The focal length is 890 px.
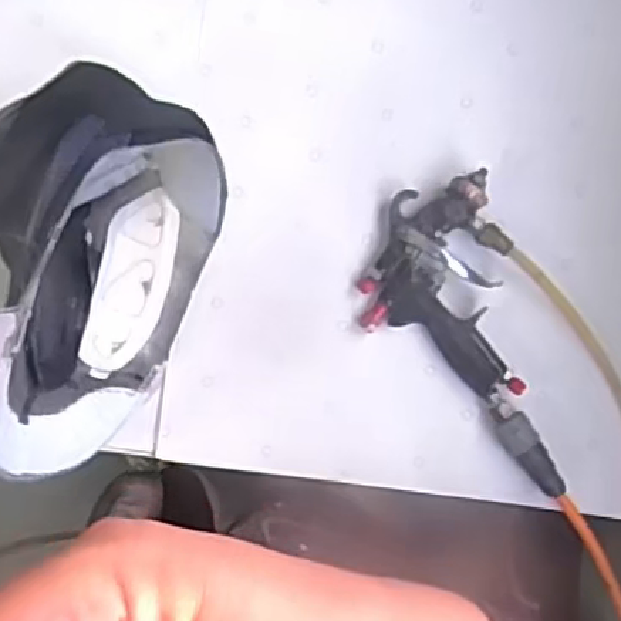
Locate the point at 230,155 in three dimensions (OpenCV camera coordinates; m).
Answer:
(-0.064, -0.125, 0.726)

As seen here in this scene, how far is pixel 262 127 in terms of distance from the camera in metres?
0.73

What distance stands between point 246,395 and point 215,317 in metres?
0.07

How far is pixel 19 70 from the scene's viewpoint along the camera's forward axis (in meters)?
0.73

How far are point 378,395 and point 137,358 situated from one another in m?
0.19

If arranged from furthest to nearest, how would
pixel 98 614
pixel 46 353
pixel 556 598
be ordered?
pixel 556 598 → pixel 46 353 → pixel 98 614

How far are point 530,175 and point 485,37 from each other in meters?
0.12

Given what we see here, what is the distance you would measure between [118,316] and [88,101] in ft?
0.53

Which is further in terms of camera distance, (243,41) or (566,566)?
(566,566)

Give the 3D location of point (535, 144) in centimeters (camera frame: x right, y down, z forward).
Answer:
(18.2, -13.4, 72.9)

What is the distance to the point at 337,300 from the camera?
0.72m

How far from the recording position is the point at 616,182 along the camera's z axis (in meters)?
0.72

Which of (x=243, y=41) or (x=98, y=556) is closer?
(x=98, y=556)

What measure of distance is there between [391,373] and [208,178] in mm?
210

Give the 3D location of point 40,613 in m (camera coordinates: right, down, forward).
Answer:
(-0.062, 0.070, 0.201)

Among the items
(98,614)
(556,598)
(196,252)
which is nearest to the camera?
(98,614)

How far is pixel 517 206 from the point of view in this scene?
0.73 m

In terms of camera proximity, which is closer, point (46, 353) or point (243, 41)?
point (46, 353)

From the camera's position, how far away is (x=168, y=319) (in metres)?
0.70

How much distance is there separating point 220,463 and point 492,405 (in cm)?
22.3

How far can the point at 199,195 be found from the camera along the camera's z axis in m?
0.69

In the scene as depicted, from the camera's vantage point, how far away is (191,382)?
72.1 centimetres

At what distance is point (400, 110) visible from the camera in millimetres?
725
